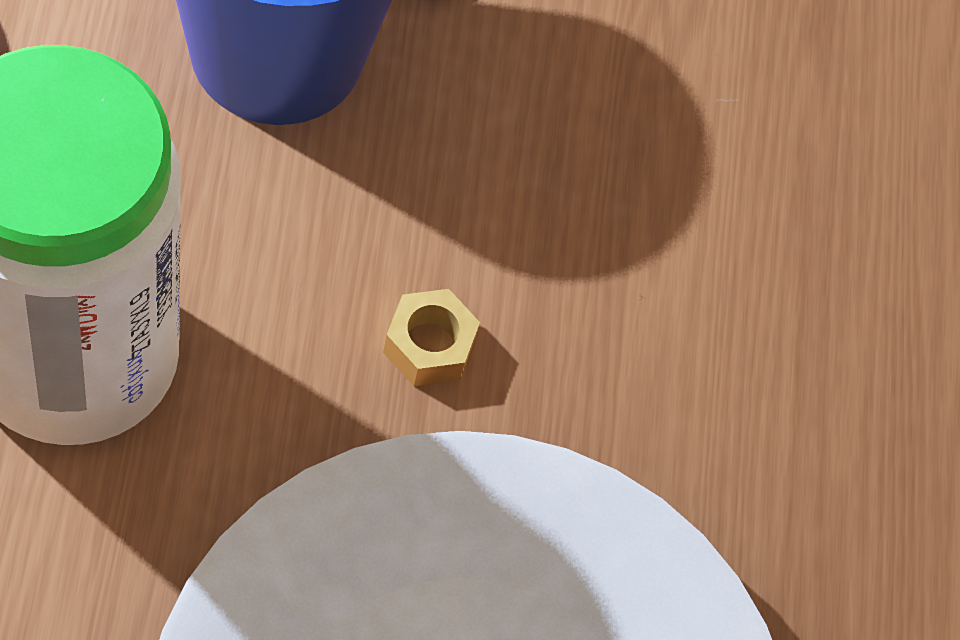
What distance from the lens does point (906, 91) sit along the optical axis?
2.515ft

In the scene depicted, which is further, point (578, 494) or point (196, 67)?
point (196, 67)

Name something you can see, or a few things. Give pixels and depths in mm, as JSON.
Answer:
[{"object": "nut", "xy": [440, 315], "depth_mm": 698}]

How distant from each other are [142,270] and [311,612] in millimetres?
125

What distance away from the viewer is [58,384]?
0.626m

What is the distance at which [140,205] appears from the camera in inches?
22.20

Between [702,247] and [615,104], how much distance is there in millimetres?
59

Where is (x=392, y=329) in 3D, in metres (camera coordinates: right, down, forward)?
(-0.027, 0.003, 0.687)

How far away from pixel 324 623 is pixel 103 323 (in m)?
0.118

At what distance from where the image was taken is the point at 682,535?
66.2 cm

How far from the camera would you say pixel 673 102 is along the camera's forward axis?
2.470ft

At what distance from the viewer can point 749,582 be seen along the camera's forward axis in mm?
680

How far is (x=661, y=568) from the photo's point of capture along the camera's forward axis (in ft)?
2.171

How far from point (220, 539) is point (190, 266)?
10.2 cm

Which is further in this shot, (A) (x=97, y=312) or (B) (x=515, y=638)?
(B) (x=515, y=638)

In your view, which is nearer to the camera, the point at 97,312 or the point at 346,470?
the point at 97,312

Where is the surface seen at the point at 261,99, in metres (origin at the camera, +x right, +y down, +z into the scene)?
(-0.070, -0.070, 0.711)

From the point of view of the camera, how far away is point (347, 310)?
27.69 inches
